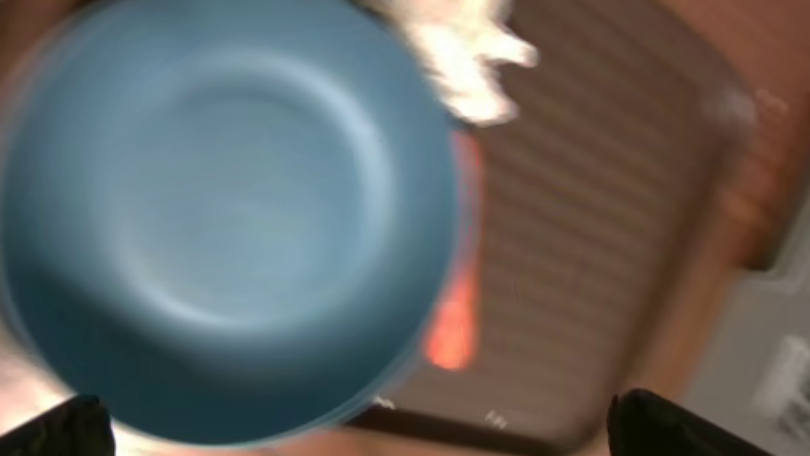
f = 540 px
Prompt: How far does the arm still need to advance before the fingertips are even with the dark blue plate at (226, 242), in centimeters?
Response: approx. 16.7 centimeters

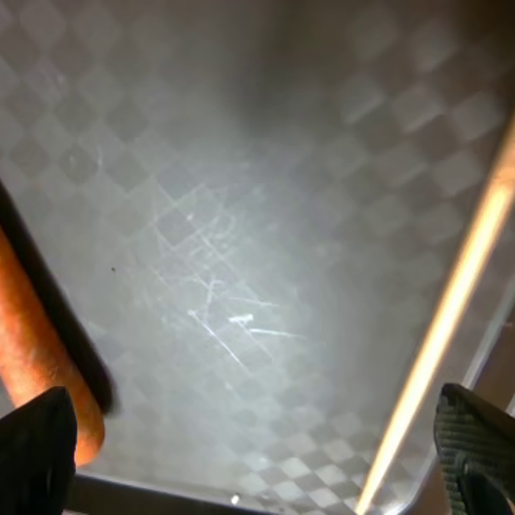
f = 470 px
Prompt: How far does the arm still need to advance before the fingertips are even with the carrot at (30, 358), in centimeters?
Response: approx. 7.3 centimeters

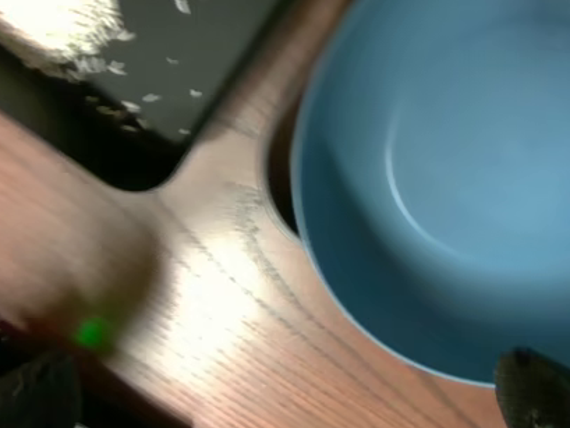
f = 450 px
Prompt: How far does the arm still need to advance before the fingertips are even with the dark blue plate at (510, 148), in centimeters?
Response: approx. 13.5 centimeters

